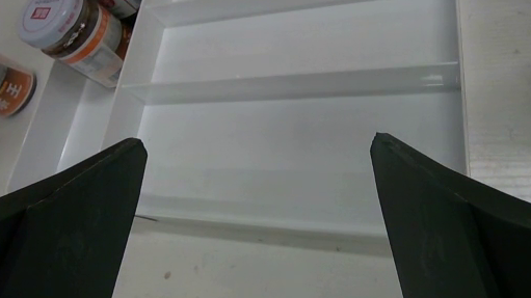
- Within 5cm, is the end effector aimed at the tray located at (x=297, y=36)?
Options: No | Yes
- No
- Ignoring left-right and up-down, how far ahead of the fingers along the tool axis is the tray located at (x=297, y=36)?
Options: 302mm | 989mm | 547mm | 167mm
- 167mm
